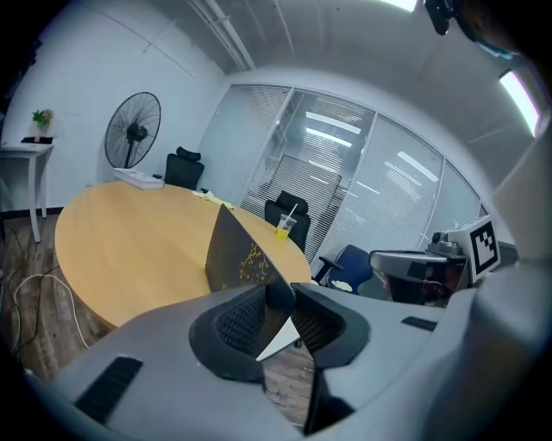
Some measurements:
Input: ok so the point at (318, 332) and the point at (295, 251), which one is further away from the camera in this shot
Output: the point at (295, 251)
